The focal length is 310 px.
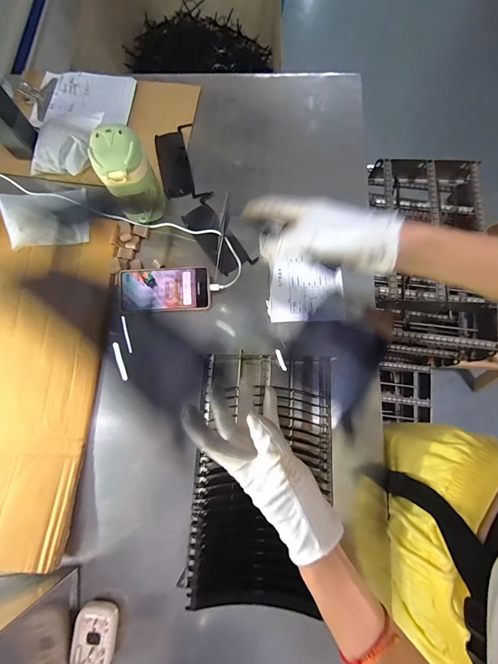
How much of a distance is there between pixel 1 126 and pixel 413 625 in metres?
0.969

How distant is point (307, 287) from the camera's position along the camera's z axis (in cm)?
53.8

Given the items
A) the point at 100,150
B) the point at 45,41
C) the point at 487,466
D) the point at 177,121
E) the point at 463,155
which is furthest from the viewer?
the point at 463,155

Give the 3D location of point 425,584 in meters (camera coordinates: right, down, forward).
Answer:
(0.187, 0.268, 0.328)

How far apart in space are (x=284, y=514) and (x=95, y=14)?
1887 millimetres

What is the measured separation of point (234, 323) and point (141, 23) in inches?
61.33

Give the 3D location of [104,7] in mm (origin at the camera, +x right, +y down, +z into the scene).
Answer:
(-592, -1327, 1264)

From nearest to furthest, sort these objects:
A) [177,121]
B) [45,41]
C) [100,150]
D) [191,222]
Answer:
[100,150] < [191,222] < [177,121] < [45,41]

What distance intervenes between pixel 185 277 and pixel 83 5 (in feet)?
4.960

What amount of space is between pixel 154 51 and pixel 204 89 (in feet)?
3.238

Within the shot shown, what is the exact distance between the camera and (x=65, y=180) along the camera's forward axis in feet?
2.064

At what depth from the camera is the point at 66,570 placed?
462 mm

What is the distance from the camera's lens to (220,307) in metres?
0.708

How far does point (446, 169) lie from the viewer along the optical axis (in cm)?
64.4

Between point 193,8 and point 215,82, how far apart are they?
1.151 meters

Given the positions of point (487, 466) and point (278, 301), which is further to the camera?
point (278, 301)

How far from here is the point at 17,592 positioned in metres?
0.427

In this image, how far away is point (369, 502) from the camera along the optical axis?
0.498 metres

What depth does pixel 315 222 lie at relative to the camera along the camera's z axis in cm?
28.5

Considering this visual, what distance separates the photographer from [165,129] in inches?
25.83

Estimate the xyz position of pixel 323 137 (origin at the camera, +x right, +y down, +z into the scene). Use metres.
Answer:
(0.157, -0.412, 0.655)

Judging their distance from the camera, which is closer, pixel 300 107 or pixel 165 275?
pixel 165 275

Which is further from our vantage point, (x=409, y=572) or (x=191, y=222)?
(x=191, y=222)
